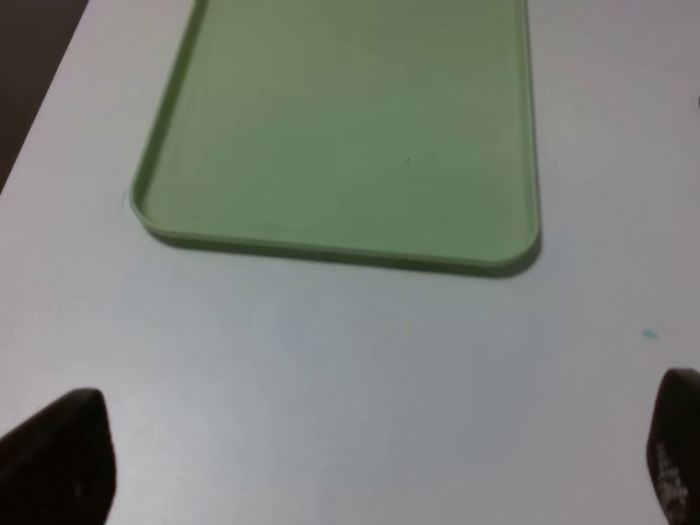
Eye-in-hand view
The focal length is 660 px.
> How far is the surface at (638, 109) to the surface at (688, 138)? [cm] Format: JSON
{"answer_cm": 4}
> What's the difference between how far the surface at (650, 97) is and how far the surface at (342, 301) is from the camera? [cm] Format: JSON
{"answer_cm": 10}
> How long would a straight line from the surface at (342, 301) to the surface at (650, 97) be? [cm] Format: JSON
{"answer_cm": 29}
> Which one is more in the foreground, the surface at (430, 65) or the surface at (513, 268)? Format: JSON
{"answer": "surface at (513, 268)"}
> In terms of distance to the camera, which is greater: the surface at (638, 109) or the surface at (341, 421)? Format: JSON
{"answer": "surface at (638, 109)"}
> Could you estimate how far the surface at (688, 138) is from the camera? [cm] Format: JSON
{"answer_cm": 48}
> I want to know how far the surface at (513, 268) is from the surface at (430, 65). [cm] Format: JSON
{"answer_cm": 19}
